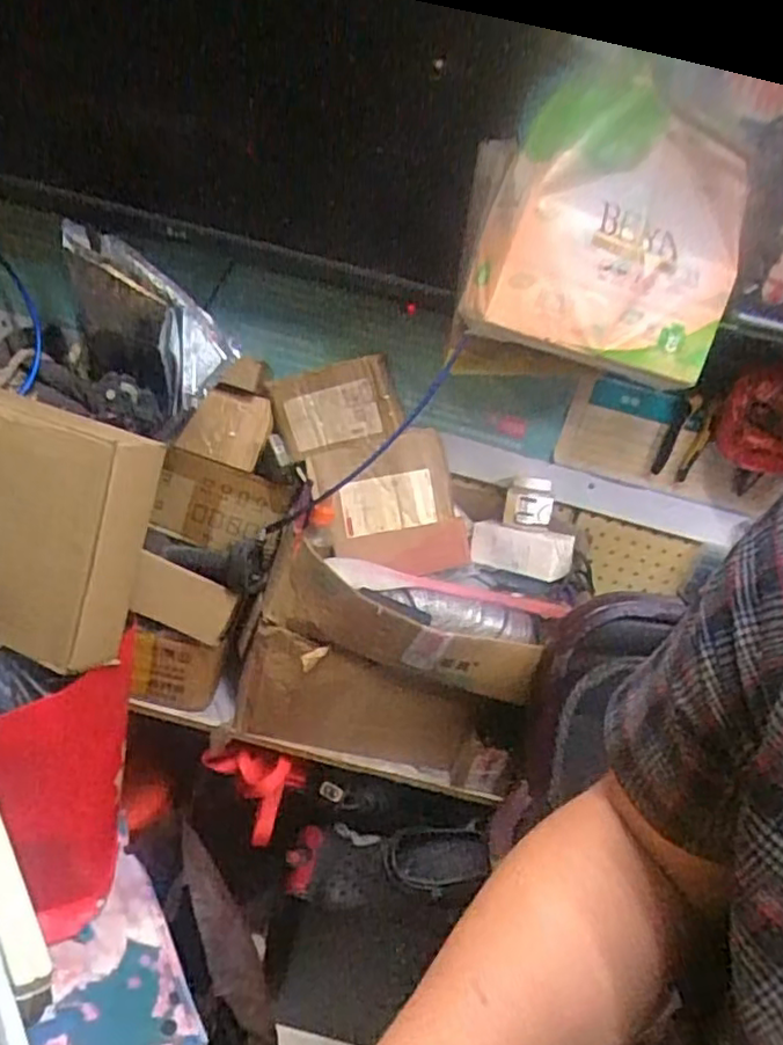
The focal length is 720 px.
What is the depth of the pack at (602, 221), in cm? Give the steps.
Endpoints: (637, 56), (637, 380)
Actual size ≈ 35.5 cm
Size in pixels = 380 − 56 = 324 px
Depth = focal length × actual size / size in pixels = 720 × 35.5 / 324 = 78.9 cm
